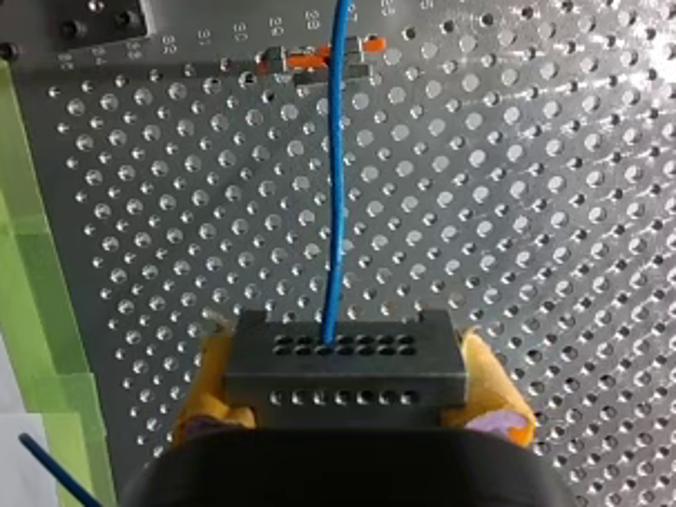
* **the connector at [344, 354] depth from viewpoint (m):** 0.12
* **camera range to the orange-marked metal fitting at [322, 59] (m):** 0.22
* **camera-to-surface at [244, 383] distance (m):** 0.11
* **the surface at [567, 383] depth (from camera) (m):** 0.40
